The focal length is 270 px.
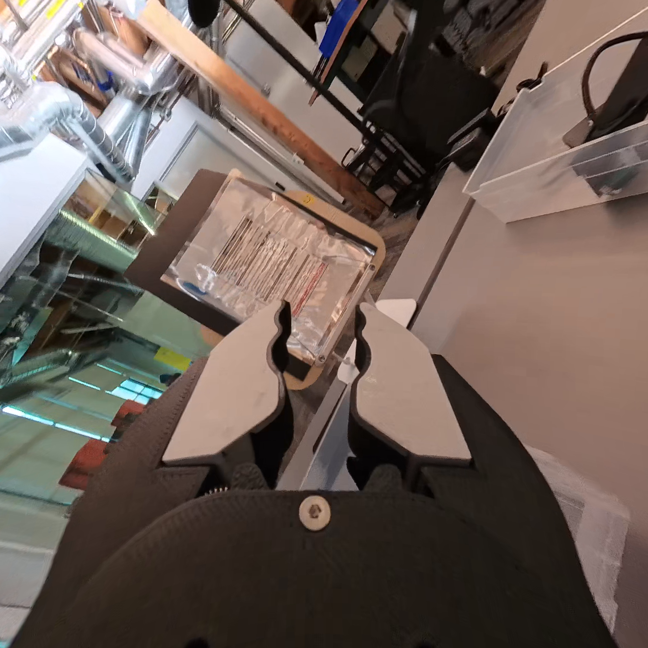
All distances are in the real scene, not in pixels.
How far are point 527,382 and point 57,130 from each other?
12.071ft

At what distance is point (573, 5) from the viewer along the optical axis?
70.7cm

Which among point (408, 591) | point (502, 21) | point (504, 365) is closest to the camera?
point (408, 591)

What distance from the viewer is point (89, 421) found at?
182.26 inches

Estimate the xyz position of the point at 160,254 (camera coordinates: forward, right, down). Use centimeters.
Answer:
(53.4, -32.0, -13.7)

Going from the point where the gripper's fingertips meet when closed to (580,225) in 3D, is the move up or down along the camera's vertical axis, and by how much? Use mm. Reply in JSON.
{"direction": "up", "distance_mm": 123}

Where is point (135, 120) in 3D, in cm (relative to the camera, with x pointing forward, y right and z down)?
(286.9, -198.5, -214.9)

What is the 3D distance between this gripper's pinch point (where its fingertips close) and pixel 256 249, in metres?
0.395

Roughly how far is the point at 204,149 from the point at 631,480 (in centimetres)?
465.7

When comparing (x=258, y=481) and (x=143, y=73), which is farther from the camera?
(x=143, y=73)

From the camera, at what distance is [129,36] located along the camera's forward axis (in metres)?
2.519

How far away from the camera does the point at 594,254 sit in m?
0.332

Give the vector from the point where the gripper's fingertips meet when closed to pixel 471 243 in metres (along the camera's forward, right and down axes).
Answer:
(0.381, 0.286, -0.146)

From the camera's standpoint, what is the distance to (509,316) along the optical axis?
1.254ft

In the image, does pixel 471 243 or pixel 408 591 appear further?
pixel 471 243

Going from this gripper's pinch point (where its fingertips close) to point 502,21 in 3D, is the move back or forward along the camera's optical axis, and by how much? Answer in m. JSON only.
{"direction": "forward", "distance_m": 2.944}

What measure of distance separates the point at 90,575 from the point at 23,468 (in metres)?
5.020

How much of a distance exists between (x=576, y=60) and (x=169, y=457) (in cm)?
66.0

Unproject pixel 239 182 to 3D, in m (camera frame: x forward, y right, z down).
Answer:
(0.503, -0.156, -0.263)

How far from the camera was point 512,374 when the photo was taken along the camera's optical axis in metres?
0.337

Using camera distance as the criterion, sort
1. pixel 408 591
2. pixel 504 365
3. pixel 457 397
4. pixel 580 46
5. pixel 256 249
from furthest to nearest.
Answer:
pixel 580 46 → pixel 256 249 → pixel 504 365 → pixel 457 397 → pixel 408 591

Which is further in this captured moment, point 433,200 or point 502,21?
point 502,21

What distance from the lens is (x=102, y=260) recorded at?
4.313 meters

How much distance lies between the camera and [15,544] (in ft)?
6.658

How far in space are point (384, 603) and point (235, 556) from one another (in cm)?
2.4

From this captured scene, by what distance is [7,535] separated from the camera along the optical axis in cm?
220.1

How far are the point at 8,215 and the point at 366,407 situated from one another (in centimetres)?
313.4
